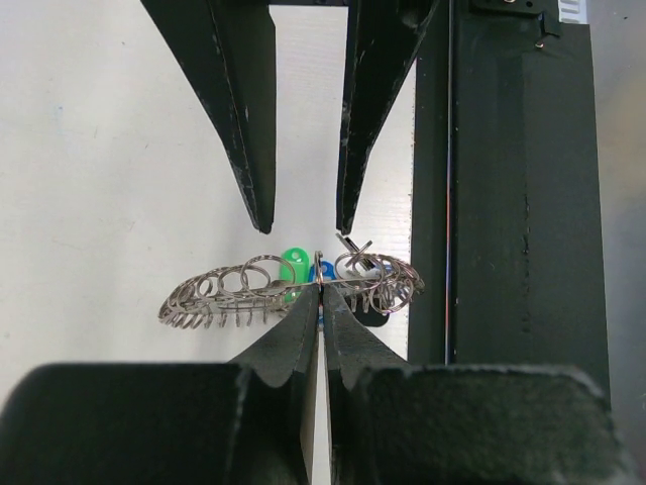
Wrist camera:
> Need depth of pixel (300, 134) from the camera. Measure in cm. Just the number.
33.8
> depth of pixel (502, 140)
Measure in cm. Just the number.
34.8
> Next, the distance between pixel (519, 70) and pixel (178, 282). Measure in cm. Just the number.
35.4
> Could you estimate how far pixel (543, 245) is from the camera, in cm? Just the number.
33.3
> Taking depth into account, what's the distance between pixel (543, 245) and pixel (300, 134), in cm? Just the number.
22.7
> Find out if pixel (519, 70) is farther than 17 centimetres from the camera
Yes.
